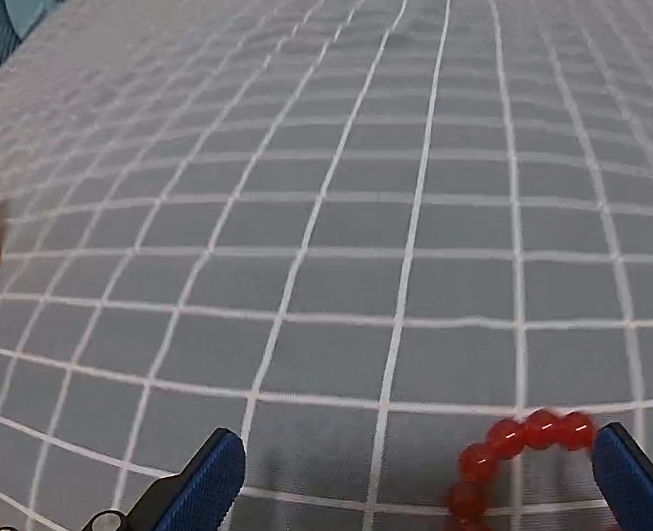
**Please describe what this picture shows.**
A gripper with dark blue finger pads is over a grey cloth with a white grid pattern, with a curved string of shiny red beads near the right finger.

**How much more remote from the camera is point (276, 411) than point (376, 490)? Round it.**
1 inch

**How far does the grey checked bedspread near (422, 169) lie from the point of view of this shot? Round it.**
9 inches

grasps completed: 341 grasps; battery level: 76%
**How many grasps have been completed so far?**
So far, 341 grasps have been completed.

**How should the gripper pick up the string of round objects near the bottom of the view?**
Gently, without pulling hard

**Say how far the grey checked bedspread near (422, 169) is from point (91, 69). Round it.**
19 inches

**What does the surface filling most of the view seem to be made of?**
Soft woven fabric

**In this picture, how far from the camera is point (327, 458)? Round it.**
6 inches

